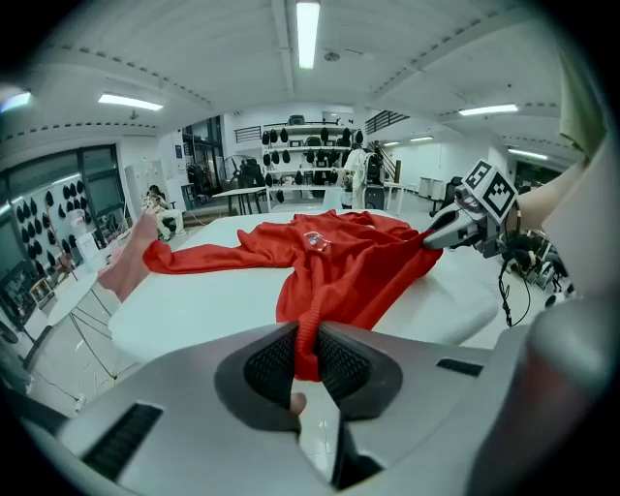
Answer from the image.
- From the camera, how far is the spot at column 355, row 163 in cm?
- Roughly 182 cm
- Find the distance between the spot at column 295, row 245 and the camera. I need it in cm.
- Roughly 35 cm
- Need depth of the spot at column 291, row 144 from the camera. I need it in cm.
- Roughly 258 cm
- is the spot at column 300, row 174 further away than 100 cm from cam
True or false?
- True
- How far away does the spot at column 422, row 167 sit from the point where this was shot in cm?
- Roughly 432 cm
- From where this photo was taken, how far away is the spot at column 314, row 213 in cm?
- Roughly 63 cm
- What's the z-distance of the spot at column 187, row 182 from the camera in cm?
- Roughly 387 cm
